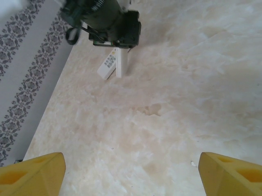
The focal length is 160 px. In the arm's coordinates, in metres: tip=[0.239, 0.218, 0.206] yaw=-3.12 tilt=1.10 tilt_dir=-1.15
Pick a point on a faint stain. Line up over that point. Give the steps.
Faint stain: at (153, 109)
Spot straight below the gripper: (214, 177)
Error right in the image ≈ -0.088 m
Error up in the image ≈ 0.133 m
Image right, in the arm's axes = (cos(yaw), sin(yaw)) = (cos(-3.12), sin(-3.12)) = (-1.000, -0.022)
Image up, in the arm's axes = (-sin(yaw), cos(yaw)) = (0.022, -1.000)
Move = error right × image right + error up × image up = -0.088 × (-1.000, -0.022) + 0.133 × (0.022, -1.000) = (0.091, -0.131) m
Target = tip + move = (0.239, 0.218) + (0.091, -0.131) = (0.330, 0.087) m
Length of the move = √(0.091² + (-0.131)²) = 0.160 m
Lined up to begin with (within 0.02 m)? 0.160 ≥ 0.02, so no
